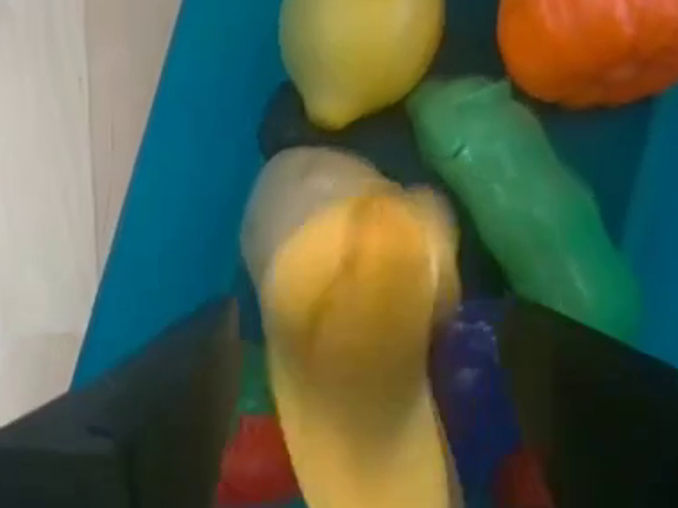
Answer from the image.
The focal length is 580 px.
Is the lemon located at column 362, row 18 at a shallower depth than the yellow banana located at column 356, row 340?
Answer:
no
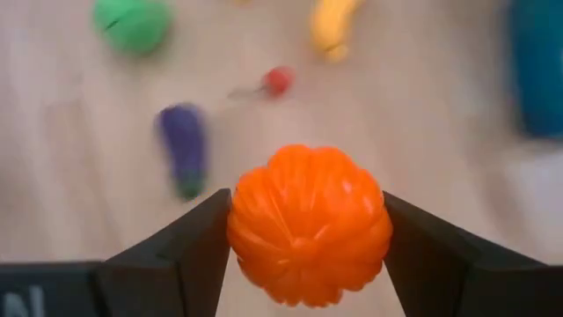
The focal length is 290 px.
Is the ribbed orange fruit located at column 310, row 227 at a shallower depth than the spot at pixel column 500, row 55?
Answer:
yes
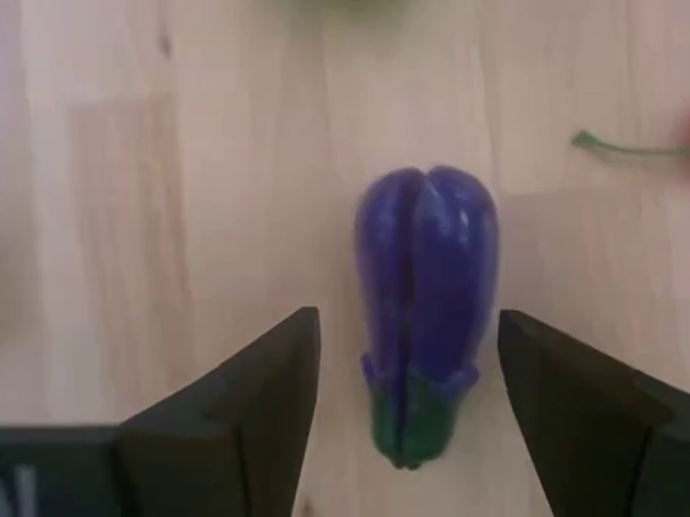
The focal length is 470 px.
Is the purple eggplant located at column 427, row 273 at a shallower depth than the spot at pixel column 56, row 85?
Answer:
yes
